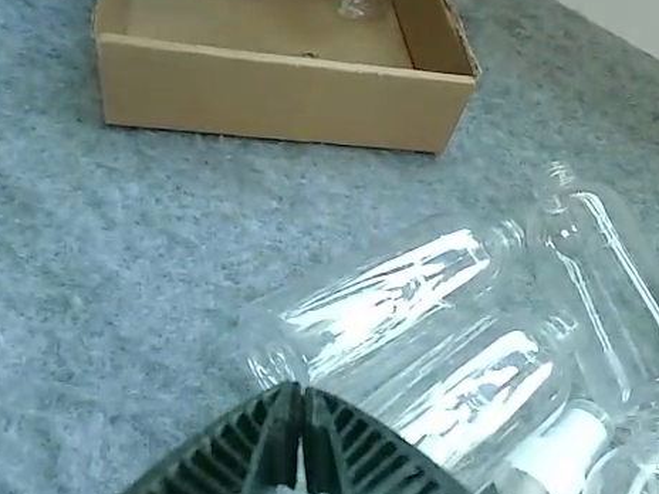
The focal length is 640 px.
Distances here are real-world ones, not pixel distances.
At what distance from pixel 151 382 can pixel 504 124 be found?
0.220 m

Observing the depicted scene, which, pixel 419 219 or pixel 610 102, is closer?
pixel 419 219

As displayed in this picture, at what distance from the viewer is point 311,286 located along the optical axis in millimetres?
237

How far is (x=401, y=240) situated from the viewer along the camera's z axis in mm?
261

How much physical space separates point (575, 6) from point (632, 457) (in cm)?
31.7

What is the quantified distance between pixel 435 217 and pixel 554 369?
80 millimetres

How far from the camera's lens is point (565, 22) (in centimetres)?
41.3

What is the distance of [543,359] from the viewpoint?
234 mm

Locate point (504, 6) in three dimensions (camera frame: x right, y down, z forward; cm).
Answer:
(11.1, -15.2, 41.0)

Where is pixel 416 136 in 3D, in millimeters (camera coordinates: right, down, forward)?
(39, -49, 286)

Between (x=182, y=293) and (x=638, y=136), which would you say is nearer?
(x=182, y=293)

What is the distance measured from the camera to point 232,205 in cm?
25.5

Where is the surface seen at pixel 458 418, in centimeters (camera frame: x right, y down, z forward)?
(4.3, 5.7, 21.0)

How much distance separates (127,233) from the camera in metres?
0.236

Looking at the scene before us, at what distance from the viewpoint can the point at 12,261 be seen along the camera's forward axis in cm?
21.9

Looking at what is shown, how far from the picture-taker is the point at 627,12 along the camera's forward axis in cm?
40.5

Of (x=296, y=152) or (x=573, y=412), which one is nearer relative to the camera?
(x=573, y=412)

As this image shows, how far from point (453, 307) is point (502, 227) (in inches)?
2.15

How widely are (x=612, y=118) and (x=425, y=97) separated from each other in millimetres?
141

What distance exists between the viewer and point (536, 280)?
0.855 ft

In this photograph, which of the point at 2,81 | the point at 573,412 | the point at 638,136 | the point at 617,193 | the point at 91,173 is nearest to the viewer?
the point at 573,412

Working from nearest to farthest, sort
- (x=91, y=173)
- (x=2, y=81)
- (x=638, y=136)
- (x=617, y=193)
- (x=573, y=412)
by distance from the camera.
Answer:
(x=573, y=412) → (x=91, y=173) → (x=2, y=81) → (x=617, y=193) → (x=638, y=136)
